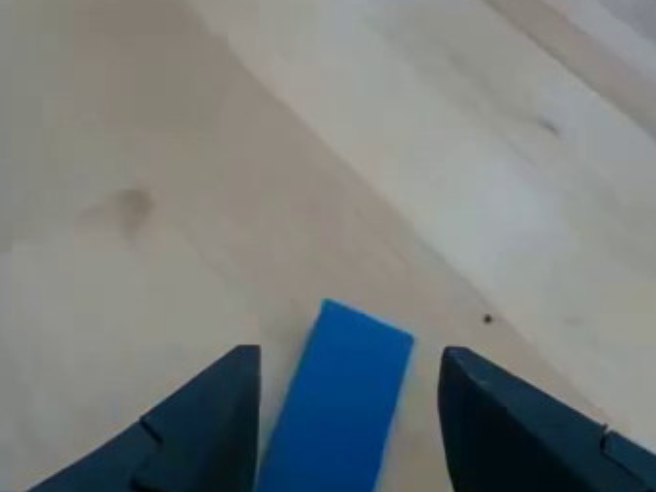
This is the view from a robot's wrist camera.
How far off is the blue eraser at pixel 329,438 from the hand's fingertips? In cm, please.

1.4 cm

